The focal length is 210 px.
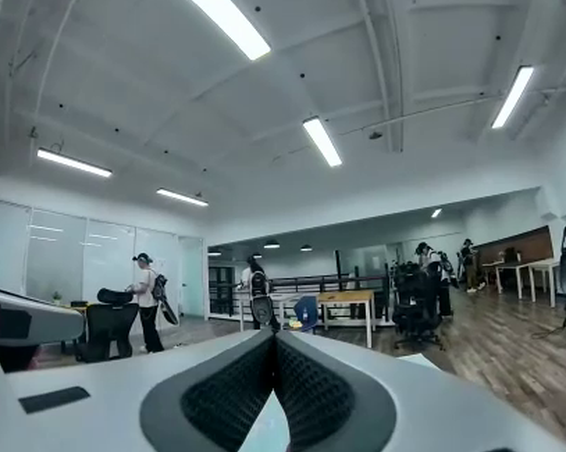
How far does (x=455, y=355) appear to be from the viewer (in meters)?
1.76

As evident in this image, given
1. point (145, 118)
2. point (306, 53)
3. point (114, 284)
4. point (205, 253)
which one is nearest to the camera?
point (306, 53)

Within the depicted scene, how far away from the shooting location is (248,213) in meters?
5.21

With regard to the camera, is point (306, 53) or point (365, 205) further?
point (365, 205)

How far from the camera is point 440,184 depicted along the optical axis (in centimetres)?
334.5

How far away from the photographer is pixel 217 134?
11.239 feet

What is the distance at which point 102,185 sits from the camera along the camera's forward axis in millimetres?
3616

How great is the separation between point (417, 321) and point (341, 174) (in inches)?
121.35

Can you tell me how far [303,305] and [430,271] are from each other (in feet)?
5.84

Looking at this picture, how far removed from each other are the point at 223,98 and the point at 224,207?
3.30m

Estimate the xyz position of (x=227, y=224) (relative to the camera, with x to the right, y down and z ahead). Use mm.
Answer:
(-1483, -42, 5490)

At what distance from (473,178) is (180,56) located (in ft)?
16.13

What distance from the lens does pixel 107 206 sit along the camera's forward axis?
12.008ft

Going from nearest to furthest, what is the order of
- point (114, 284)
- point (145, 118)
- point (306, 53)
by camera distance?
1. point (306, 53)
2. point (145, 118)
3. point (114, 284)

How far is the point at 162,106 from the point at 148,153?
1.19 metres

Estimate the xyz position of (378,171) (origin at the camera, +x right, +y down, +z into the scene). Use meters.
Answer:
(1.901, -1.082, 3.911)

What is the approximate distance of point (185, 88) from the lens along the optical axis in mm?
2383

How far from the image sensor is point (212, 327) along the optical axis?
169.22 inches

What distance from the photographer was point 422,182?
3.50 m

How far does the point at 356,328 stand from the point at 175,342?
329.6cm

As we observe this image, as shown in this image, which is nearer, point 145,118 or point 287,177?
point 145,118

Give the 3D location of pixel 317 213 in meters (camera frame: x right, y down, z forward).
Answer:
(0.731, -0.266, 4.385)

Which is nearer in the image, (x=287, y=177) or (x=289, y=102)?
(x=289, y=102)
